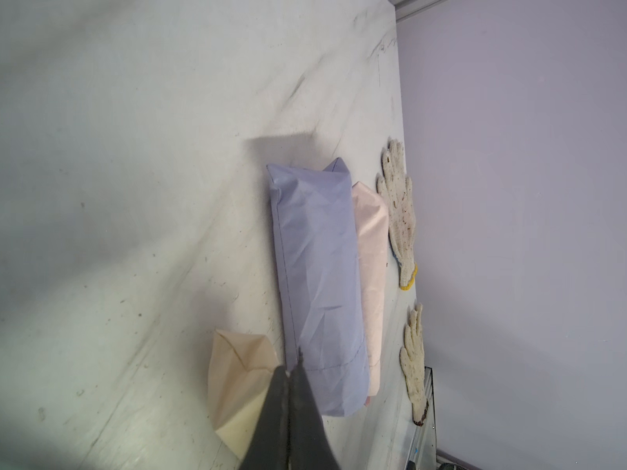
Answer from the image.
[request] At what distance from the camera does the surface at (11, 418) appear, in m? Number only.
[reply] 0.079
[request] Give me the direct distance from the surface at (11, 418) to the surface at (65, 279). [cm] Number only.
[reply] 4.3
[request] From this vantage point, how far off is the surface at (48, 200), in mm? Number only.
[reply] 86
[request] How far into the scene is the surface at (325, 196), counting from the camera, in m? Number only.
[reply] 0.175
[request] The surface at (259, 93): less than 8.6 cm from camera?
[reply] No
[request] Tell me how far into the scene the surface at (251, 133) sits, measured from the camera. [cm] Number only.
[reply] 16.6
